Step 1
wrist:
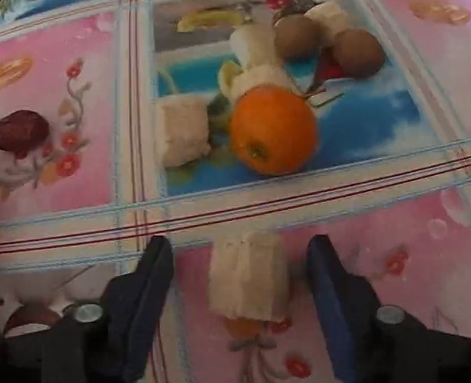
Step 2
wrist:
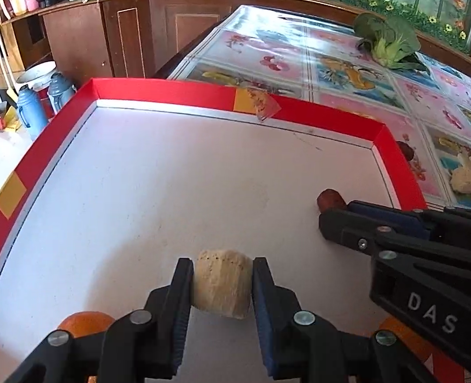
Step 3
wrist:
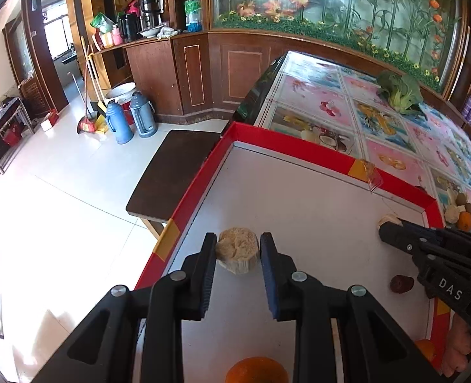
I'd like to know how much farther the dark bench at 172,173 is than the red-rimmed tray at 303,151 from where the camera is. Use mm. 370
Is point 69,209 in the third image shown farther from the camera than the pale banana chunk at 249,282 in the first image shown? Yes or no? Yes
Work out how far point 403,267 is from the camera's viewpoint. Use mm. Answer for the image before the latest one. 74
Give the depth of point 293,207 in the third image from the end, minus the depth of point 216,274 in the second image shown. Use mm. 34
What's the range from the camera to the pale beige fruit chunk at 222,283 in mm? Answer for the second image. 99
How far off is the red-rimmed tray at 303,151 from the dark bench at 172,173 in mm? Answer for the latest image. 445
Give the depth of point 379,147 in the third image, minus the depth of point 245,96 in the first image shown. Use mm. 105
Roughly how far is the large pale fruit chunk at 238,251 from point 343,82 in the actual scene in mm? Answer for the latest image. 472
